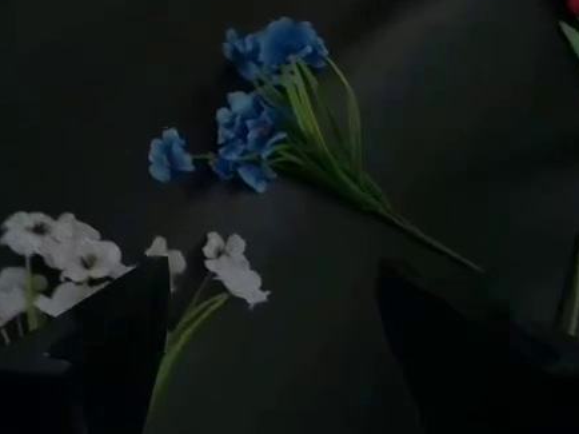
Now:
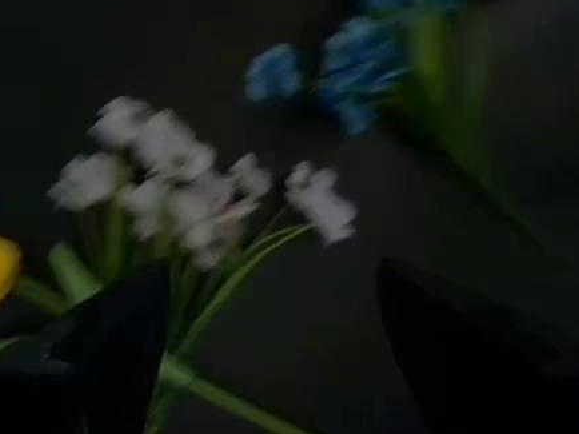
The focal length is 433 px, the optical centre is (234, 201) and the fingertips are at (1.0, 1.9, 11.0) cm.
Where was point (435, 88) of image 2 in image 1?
[321, 139]
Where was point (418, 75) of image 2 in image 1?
[300, 133]
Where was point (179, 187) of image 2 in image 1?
[93, 285]
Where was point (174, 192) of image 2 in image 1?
[89, 290]
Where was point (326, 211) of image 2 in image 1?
[242, 277]
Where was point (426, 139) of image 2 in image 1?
[324, 186]
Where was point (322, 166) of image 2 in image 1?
[230, 233]
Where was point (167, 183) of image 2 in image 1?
[81, 284]
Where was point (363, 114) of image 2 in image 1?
[262, 174]
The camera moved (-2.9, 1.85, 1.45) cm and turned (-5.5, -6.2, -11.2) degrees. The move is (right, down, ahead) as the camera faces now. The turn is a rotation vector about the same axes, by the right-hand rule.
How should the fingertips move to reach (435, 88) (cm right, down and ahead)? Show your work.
In image 1: (321, 139)
Lens distortion: small
With the camera's turn undone = (321, 139) rotated by (5.5, 6.2, 11.2) degrees = (388, 117)
Parallax in x = 388 - 435 = -47 px
Pixels from centre = 388 - 234 = 154 px
Depth = (focal length · move right - pixels from centre · move ahead) / parallax = (433 · (-2.9) - 154 · 1.45) / (-47) = (-1255.7 - 223.3) / (-47) = -1479 / (-47) = 31.5 cm
Right of the camera = (x - centre x) · depth / focal length = (435 - 234) · 31.5 / 433 = 14.6 cm
Down from the camera = (y - centre y) · depth / focal length = (88 - 201) · 31.5 / 433 = -8.2 cm
Offset = (right, down, depth) - fingertips = (14.6, -8.2, 31.5) - (1.0, 1.9, 11.0) = (13.6, -10.1, 20.5) cm
If I closed now, would that point be between the fingertips? no
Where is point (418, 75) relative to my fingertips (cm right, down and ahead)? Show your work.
In image 1: (300, 133)
Lens distortion: small
With the camera's turn undone = (300, 133) rotated by (5.5, 6.2, 11.2) degrees = (367, 107)
Parallax in x = 367 - 418 = -51 px
Pixels from centre = 367 - 234 = 133 px
Depth = (focal length · move right - pixels from centre · move ahead) / parallax = (433 · (-2.9) - 133 · 1.45) / (-51) = (-1255.7 - 192.85) / (-51) = -1448.55 / (-51) = 28.4 cm
Right of the camera = (x - centre x) · depth / focal length = (418 - 234) · 28.4 / 433 = 12.1 cm
Down from the camera = (y - centre y) · depth / focal length = (75 - 201) · 28.4 / 433 = -8.3 cm
Offset = (right, down, depth) - fingertips = (12.1, -8.3, 28.4) - (1.0, 1.9, 11.0) = (11.1, -10.2, 17.4) cm
If I closed now, would that point be between the fingertips? no
